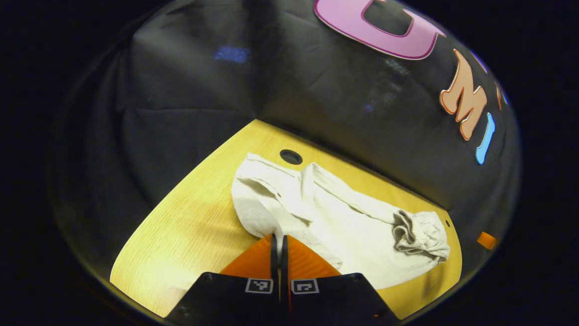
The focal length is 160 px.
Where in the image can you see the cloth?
(323, 220)

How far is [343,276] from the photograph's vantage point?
0.201 feet

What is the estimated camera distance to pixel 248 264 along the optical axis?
0.083 m

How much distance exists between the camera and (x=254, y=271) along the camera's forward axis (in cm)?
7.6

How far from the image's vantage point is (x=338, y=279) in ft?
0.193

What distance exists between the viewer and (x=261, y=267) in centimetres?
8.1

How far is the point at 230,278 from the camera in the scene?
5.8 centimetres
